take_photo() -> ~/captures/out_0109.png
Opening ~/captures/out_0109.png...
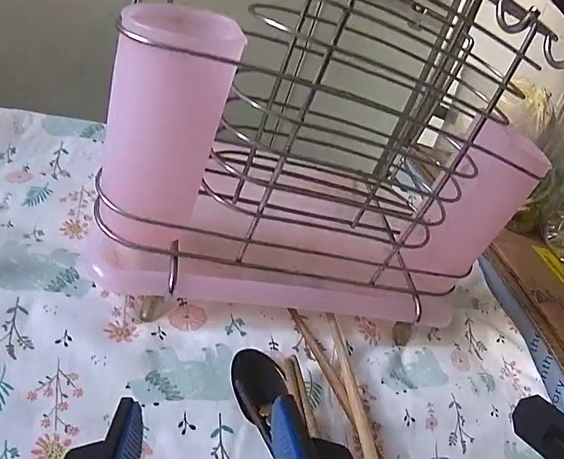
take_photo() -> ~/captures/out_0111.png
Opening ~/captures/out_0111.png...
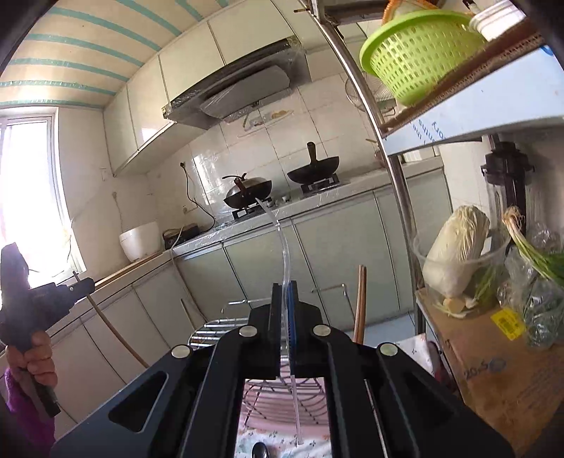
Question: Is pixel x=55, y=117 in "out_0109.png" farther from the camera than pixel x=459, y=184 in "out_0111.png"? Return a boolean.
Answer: false

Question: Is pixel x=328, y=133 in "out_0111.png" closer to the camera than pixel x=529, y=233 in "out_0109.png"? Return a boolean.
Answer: false

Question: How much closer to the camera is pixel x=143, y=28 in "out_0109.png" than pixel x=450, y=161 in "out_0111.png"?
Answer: 0.519m

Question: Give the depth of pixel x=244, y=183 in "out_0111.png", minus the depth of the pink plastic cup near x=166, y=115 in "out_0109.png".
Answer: 1.012m

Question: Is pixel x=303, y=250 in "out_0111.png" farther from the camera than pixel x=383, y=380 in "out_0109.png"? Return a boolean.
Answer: true

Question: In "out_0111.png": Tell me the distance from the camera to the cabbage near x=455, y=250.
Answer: 0.318m

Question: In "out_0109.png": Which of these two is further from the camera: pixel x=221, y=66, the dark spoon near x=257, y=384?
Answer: the dark spoon near x=257, y=384

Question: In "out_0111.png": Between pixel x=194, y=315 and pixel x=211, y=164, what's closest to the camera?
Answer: pixel x=194, y=315

